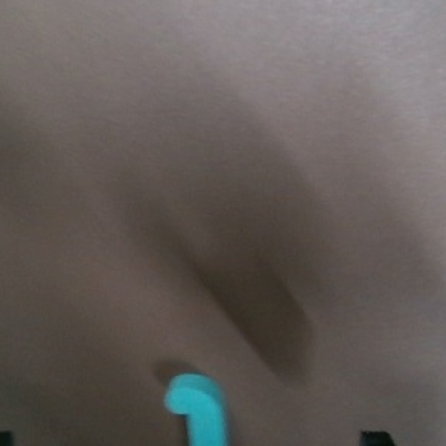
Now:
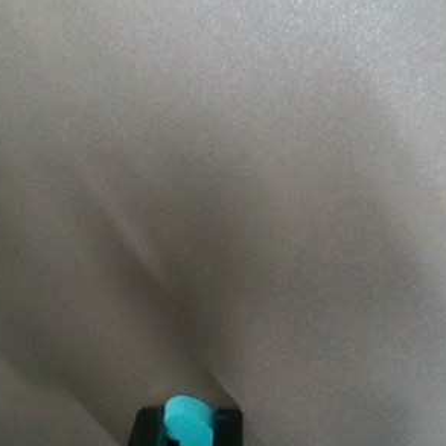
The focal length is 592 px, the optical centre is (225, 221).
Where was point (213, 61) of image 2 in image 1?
[250, 59]
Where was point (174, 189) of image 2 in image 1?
[216, 176]
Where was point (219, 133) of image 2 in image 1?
[257, 124]
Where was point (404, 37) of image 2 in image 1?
[424, 31]
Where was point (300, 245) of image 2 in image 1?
[332, 224]
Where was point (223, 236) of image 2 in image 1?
[261, 218]
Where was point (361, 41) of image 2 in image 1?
[385, 37]
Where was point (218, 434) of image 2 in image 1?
on the gripper
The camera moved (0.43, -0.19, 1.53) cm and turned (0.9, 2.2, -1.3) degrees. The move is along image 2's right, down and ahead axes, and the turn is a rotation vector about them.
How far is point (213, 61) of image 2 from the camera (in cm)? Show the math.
In image 1: (250, 59)
Lens distortion: small
Without the rotation = (250, 59) rotated by (-0.9, -2.2, 1.3) degrees = (231, 69)
Shift in x = 231 − 213 = 18 px
Pixels from centre = 231 − 225 = 6 px
Depth = (focal length × move right − pixels from centre × move ahead) ÷ shift = (592 × 0.43 − 6 × 1.53) ÷ 18 = (254.56 − 9.18) ÷ 18 = 245.38 ÷ 18 = 13.6 cm
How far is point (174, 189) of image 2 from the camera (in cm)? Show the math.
In image 1: (216, 176)
Lens distortion: small
Without the rotation = (216, 176) rotated by (-0.9, -2.2, 1.3) degrees = (194, 185)
Shift in x = 194 − 174 = 20 px
Pixels from centre = 194 − 225 = -31 px
Depth = (focal length × move right − pixels from centre × move ahead) ÷ shift = (592 × 0.43 − (-31) × 1.53) ÷ 20 = (254.56 − (-47.43)) ÷ 20 = 301.99 ÷ 20 = 15.1 cm
